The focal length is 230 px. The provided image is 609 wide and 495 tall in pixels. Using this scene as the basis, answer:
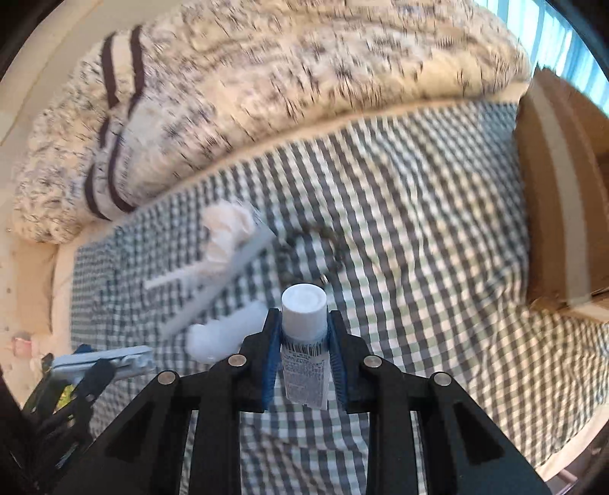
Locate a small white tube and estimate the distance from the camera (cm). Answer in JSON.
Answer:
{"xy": [305, 342], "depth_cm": 11.1}

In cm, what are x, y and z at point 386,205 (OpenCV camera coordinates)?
(9.3, -5.6, 25.0)

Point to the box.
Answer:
(559, 198)

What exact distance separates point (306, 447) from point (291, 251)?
222 mm

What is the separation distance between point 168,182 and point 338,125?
30.6 centimetres

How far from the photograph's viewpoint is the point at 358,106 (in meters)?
0.288

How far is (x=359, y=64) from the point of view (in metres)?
0.253

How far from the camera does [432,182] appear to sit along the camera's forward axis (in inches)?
9.56

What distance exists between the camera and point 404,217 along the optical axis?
9.45 inches

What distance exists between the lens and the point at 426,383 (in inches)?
2.59

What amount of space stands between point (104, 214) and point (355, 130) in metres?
0.558

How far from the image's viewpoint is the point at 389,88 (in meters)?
0.259

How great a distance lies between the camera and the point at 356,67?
25.3 cm

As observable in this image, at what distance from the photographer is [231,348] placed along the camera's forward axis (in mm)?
221

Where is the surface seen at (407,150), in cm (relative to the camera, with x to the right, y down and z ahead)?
(13.4, -13.6, 26.2)

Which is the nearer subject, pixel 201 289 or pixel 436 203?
pixel 436 203

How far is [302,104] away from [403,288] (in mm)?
275

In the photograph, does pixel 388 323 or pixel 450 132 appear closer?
pixel 388 323

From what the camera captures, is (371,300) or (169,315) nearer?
(371,300)
